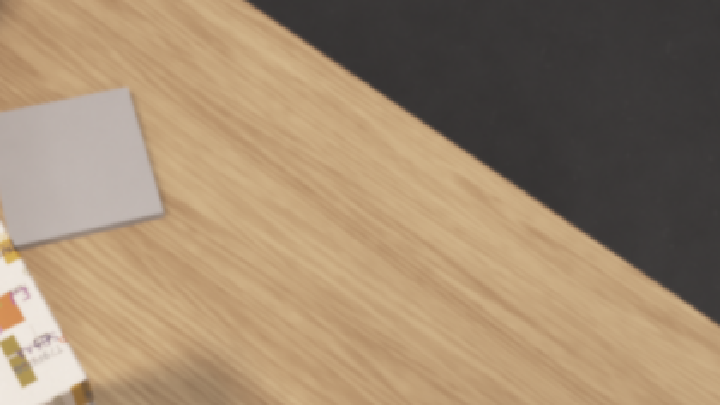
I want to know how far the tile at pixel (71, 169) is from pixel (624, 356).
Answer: 32.6 centimeters.
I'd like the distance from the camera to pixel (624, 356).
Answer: 54.9 centimeters.
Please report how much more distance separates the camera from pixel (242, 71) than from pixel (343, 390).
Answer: 7.9 centimeters.
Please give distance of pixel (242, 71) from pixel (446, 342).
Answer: 20.4 centimeters.
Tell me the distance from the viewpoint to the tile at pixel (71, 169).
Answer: 53.1 centimeters.
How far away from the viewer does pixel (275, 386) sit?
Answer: 50.4 centimeters.
